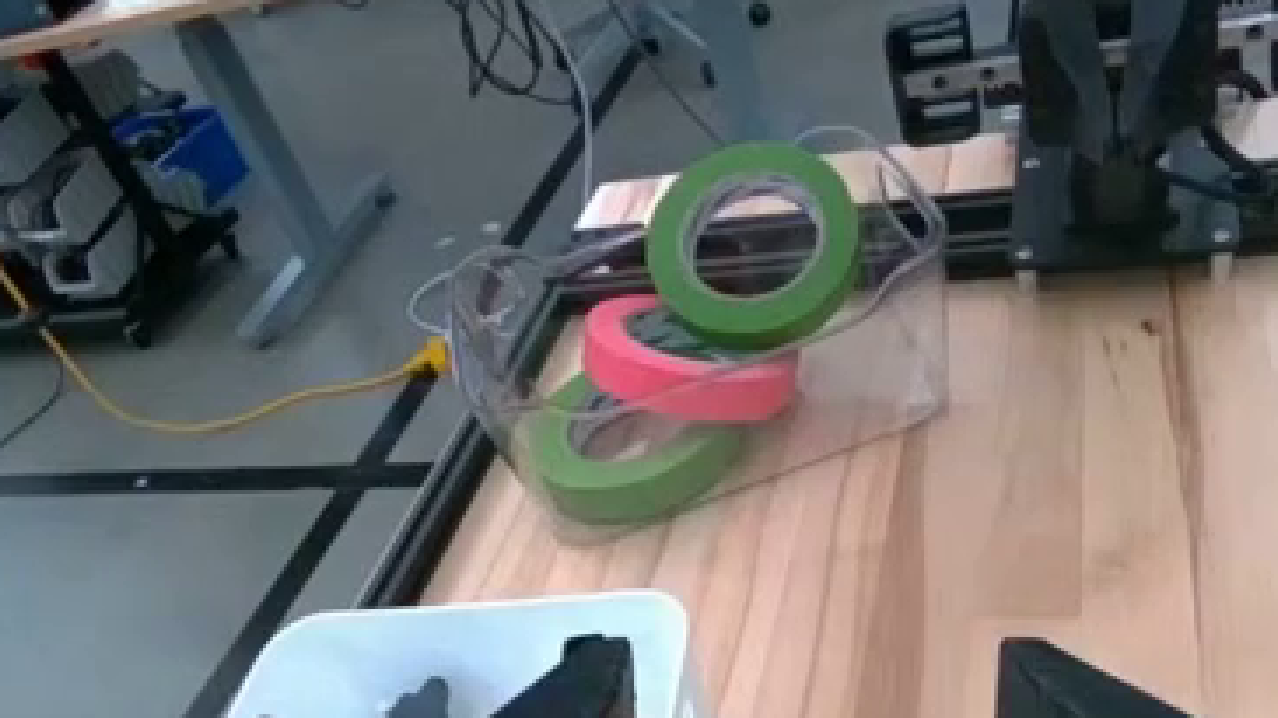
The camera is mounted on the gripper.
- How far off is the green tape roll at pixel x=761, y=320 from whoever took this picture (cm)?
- 61.0 centimeters
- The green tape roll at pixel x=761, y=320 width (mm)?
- 118 millimeters
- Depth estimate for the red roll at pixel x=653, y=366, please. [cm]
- 59.2 centimeters
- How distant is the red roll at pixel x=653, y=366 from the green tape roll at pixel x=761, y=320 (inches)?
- 2.6 inches
